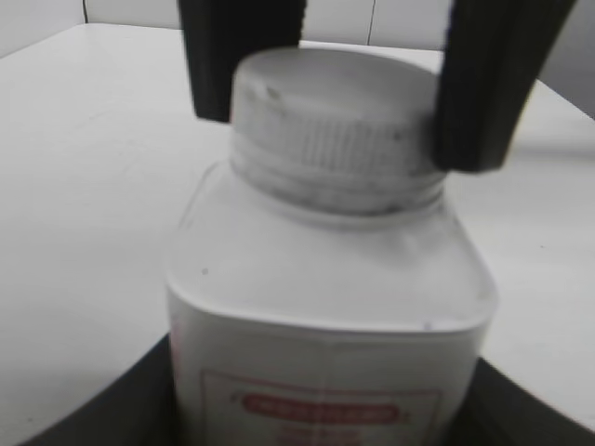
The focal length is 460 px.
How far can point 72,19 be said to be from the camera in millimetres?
611

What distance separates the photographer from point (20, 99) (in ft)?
1.268

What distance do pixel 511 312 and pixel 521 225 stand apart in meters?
0.082

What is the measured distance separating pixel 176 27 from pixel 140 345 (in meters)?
0.561

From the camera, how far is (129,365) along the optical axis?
17.3 cm

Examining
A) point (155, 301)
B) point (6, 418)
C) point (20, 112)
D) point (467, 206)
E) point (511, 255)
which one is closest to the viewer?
point (6, 418)

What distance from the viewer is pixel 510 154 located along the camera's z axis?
359 mm

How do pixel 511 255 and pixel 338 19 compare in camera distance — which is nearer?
pixel 511 255

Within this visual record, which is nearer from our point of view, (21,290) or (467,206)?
(21,290)

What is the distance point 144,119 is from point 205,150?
7.7cm

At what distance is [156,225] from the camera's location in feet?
0.817

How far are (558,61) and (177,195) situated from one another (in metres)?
0.601

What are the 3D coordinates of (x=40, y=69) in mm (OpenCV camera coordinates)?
(-255, -137, 457)

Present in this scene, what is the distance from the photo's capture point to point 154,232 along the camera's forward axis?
0.243 metres

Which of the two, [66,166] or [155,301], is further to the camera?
[66,166]

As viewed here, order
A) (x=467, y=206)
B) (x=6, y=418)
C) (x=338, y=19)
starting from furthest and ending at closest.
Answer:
(x=338, y=19), (x=467, y=206), (x=6, y=418)

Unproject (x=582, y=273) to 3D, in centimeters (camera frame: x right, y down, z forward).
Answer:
(14.6, 3.4, 23.7)

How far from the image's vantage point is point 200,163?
0.314 metres

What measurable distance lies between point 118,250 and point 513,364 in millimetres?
186

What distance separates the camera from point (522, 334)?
199 millimetres

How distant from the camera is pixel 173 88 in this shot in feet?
1.432

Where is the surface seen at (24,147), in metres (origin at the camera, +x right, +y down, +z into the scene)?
(-0.186, -0.041, 0.315)
